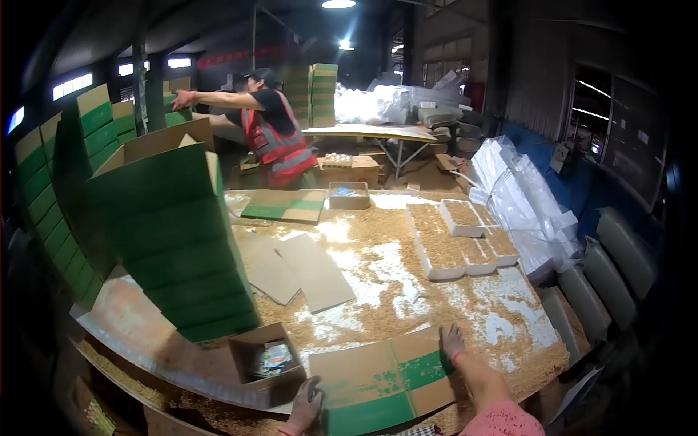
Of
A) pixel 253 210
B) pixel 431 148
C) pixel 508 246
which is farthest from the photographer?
pixel 431 148

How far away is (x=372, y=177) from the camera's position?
2234mm

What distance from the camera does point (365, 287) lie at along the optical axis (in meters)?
0.81

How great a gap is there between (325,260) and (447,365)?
2.049ft

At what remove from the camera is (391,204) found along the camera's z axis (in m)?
1.31

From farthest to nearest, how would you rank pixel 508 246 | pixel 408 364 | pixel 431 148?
pixel 431 148, pixel 508 246, pixel 408 364

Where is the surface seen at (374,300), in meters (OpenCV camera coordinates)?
(0.125, 0.309, 0.758)

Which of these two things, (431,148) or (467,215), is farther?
(431,148)

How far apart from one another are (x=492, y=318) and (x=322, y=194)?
1117 millimetres

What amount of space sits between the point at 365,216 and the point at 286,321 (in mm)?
711

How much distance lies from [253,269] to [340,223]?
0.50 meters

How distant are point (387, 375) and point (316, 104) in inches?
121.32

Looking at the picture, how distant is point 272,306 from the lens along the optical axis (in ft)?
2.33

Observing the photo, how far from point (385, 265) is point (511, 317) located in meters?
0.61

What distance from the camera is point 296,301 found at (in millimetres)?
741

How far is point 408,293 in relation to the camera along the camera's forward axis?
2.571 feet

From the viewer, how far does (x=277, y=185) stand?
129.7cm

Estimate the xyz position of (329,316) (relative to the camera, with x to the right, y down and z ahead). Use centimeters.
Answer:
(-3.4, 34.7, 70.5)

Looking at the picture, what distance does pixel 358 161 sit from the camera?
2.14 metres

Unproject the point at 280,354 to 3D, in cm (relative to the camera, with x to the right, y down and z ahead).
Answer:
(-16.8, 40.2, 53.2)

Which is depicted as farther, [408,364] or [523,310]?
[523,310]

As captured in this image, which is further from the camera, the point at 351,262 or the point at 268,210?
the point at 268,210

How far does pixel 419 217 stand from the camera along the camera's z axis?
1072mm
